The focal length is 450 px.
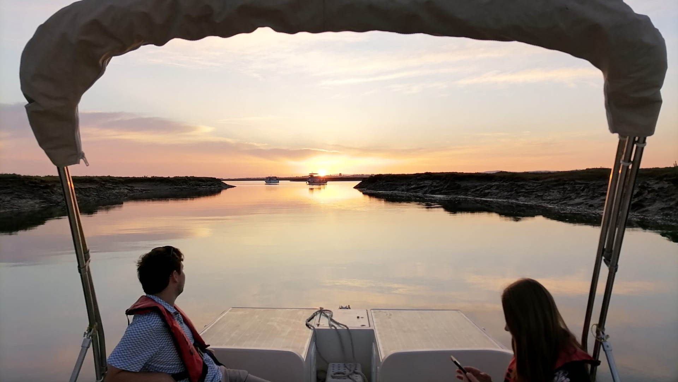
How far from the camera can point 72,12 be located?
1764 mm

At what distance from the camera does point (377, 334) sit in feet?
10.5

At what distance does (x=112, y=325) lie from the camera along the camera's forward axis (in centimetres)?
577

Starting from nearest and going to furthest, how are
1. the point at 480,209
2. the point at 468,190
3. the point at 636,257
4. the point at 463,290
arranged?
1. the point at 463,290
2. the point at 636,257
3. the point at 480,209
4. the point at 468,190

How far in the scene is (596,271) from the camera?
213 centimetres

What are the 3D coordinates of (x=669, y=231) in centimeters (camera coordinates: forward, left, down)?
(1372, -997, 122)

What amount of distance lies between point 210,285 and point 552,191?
87.1 feet

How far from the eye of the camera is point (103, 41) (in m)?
1.80

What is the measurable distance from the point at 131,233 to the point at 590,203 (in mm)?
21079

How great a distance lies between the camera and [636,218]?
17.3 m

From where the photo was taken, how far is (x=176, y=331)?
1837mm

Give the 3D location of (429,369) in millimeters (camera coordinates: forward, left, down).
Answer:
(2693, -539, 1058)

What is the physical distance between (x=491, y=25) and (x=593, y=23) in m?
0.36

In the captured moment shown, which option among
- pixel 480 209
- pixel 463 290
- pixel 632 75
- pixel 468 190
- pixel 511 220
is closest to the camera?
pixel 632 75

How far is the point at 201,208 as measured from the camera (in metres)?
26.7

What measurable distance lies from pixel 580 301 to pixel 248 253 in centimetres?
700

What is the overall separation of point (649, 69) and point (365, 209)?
2370 cm

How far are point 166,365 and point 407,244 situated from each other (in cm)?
1089

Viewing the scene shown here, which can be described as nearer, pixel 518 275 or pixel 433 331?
pixel 433 331

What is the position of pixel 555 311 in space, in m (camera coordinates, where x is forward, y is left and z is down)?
(1.62, -0.77, 0.43)

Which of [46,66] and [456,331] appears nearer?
[46,66]

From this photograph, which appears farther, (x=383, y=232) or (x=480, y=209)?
(x=480, y=209)

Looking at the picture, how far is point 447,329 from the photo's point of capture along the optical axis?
11.0ft
